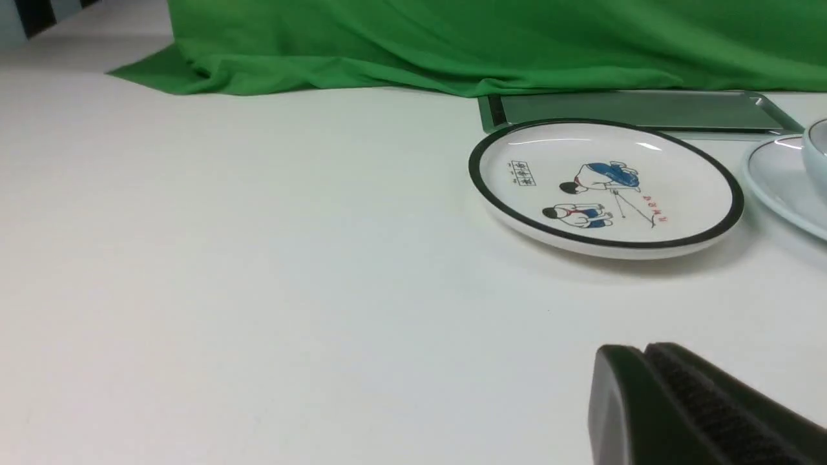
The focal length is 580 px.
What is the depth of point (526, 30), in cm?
59.1
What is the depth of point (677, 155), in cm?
46.0
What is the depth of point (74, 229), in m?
0.40
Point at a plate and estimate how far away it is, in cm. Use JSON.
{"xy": [604, 188], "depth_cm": 44.0}
